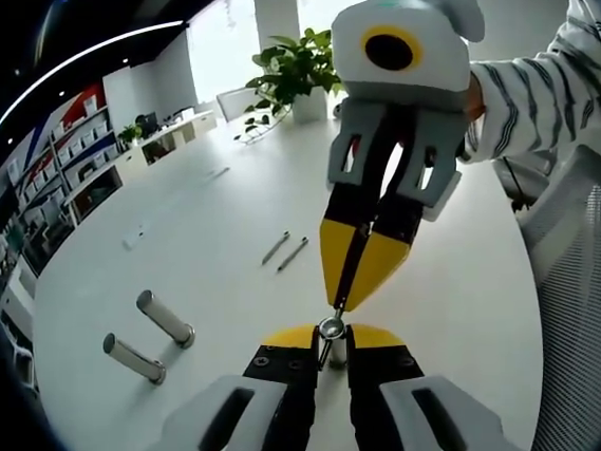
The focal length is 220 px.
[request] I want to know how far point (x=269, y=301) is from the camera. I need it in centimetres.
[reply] 20.3 centimetres
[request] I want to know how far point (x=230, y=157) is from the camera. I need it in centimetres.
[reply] 56.9 centimetres
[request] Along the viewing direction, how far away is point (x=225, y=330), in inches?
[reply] 7.3 inches
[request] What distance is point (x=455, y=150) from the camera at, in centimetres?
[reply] 9.9 centimetres
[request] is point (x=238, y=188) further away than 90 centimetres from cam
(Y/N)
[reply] N
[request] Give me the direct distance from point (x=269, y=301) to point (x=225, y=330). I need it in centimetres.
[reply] 5.2 centimetres
